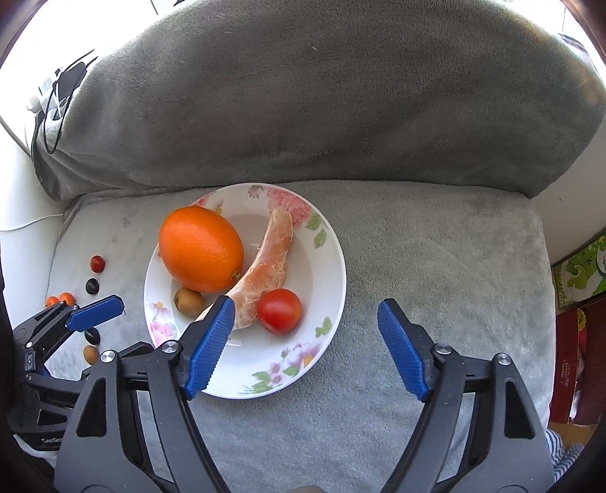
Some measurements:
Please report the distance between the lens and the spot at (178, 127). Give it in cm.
16.4cm
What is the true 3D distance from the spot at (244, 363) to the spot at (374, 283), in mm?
121mm
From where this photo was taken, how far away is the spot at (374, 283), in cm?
18.1cm
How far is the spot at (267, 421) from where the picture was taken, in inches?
5.7in
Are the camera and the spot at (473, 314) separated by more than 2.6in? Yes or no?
yes
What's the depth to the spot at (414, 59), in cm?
10.0cm
